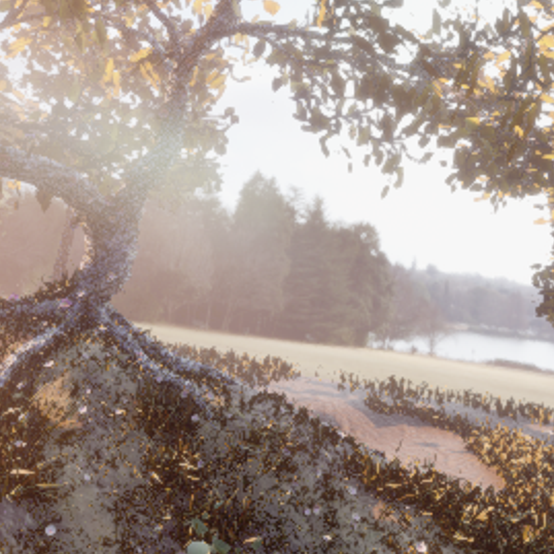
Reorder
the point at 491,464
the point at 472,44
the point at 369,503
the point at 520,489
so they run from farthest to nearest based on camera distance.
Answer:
the point at 491,464 → the point at 520,489 → the point at 369,503 → the point at 472,44

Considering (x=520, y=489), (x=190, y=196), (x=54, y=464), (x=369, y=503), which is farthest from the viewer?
(x=190, y=196)

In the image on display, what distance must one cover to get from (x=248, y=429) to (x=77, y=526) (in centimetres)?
566

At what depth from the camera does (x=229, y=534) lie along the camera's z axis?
16.0 meters

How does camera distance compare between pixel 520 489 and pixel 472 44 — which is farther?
pixel 520 489

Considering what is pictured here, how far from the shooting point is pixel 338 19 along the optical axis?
2045cm

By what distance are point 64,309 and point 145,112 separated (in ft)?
98.9

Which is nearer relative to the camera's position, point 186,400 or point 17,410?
point 17,410

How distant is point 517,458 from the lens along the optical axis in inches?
1188

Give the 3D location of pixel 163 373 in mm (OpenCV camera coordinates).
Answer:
(-3411, 2753, 20460)

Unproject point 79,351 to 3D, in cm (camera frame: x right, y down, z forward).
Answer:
(-588, 205, 2012)

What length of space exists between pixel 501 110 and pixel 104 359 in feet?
82.2

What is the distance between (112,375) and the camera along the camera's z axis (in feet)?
65.7

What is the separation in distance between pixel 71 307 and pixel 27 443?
22.2ft

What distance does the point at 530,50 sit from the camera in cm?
1836

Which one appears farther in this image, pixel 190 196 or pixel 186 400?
pixel 190 196

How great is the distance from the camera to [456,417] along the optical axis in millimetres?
38514

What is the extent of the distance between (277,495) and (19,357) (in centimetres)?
805

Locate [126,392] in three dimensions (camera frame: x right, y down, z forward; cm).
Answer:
(-436, 318, 1978)

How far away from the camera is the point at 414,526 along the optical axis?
63.0 ft

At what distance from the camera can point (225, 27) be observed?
23849 mm

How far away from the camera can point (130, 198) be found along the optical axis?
23.1 meters

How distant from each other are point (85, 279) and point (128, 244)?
6.14ft
